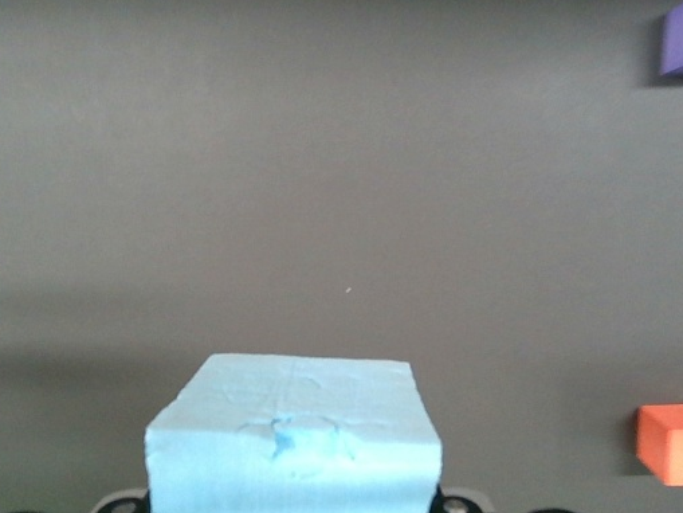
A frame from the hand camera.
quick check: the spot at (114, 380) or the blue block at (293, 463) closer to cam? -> the blue block at (293, 463)
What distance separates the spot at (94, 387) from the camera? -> 601 millimetres
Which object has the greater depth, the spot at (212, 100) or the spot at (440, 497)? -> the spot at (212, 100)
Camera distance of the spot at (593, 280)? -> 565 millimetres
